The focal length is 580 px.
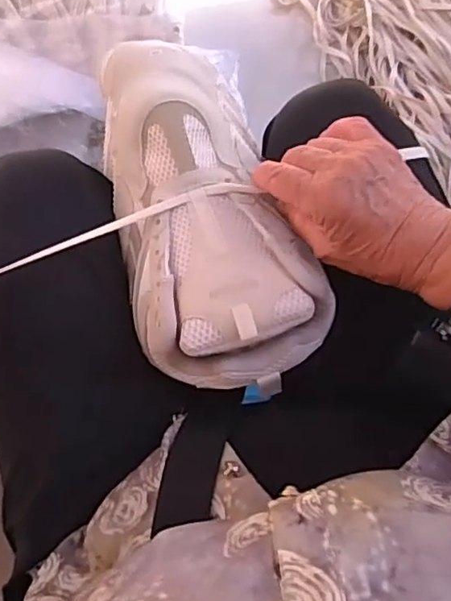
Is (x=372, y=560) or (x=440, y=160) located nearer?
(x=372, y=560)

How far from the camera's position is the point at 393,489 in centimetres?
27.2

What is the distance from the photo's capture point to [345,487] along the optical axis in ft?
0.876

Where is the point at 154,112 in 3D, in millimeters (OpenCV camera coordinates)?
(-47, -124, 373)

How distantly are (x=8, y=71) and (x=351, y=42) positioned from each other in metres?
0.478

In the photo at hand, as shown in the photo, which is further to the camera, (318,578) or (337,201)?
(337,201)

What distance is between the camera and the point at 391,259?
0.336 m

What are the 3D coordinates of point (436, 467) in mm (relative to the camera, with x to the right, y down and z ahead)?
(114, 89, 335)

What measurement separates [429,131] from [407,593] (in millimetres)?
679

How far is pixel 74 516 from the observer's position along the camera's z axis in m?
0.384

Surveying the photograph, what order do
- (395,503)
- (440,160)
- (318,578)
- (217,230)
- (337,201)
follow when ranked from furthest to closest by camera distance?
(440,160)
(217,230)
(337,201)
(395,503)
(318,578)

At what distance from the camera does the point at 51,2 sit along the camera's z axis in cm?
69.5

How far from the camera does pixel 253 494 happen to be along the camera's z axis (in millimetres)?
311

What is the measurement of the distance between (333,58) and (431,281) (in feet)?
2.031

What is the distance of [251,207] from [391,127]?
142mm

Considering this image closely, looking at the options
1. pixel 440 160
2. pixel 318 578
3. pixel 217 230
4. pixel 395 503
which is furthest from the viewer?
pixel 440 160

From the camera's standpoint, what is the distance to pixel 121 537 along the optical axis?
1.081 ft

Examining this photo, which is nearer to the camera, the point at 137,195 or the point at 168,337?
the point at 168,337

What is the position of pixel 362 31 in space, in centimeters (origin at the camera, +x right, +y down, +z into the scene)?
(19.3, -38.2, 81.3)

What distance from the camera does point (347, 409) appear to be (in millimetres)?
410

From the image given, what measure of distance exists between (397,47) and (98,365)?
2.095 feet

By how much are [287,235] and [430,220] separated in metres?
0.085

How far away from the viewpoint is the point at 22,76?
2.200 feet
